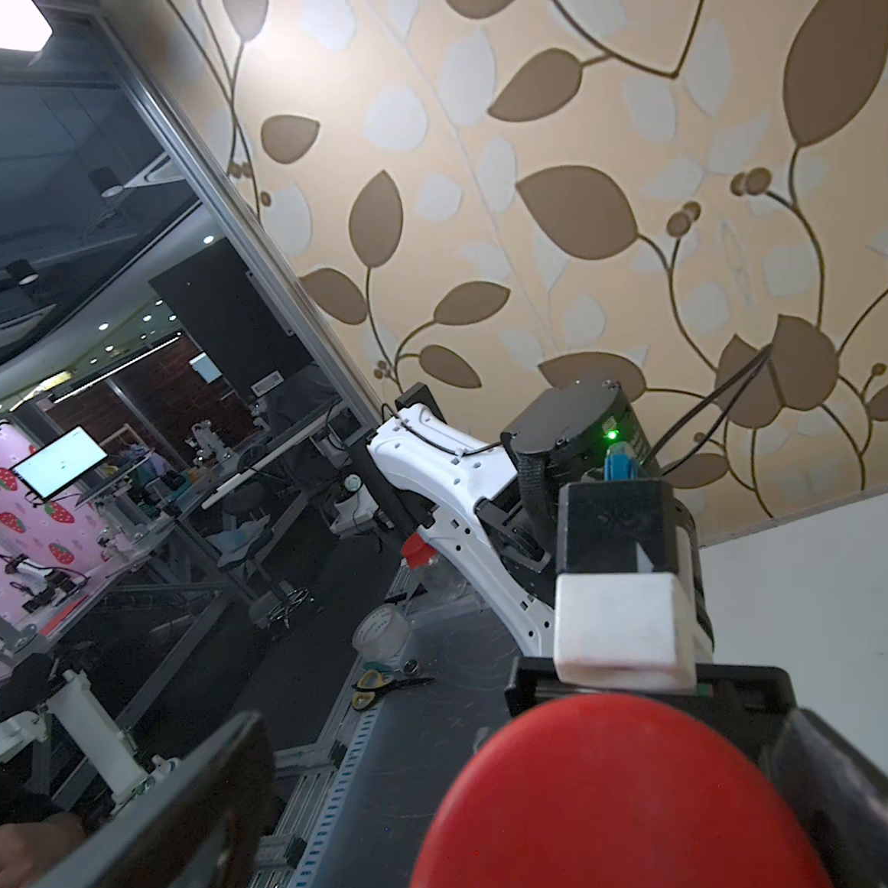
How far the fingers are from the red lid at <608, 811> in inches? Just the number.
0.8
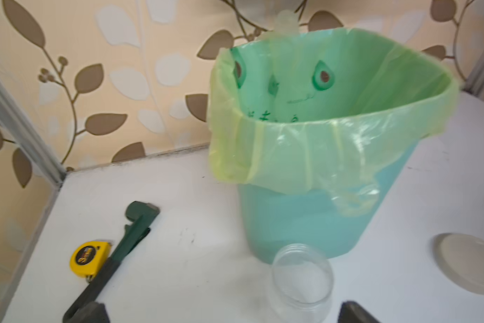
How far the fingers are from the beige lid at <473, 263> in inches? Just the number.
17.0
